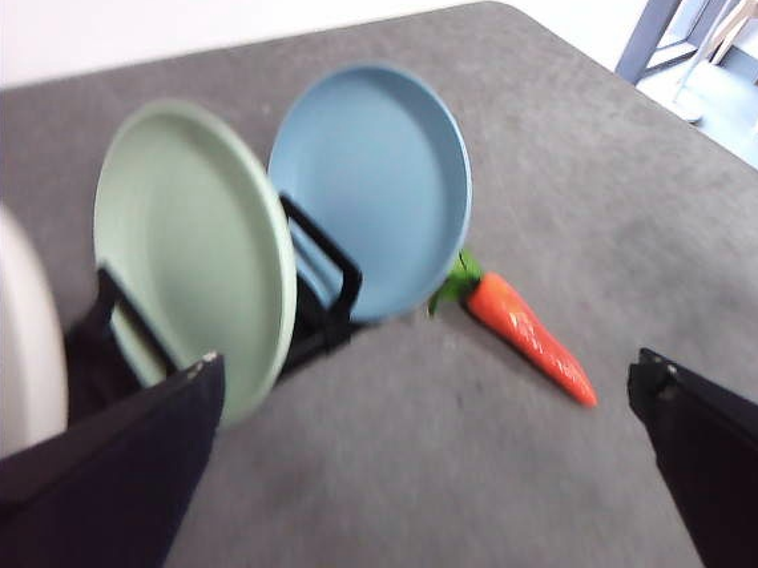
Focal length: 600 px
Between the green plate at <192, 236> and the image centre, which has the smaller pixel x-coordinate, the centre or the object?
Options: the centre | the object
the object
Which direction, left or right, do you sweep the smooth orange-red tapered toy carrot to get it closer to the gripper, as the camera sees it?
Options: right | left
left
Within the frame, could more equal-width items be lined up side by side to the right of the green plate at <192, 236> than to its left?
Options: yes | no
yes
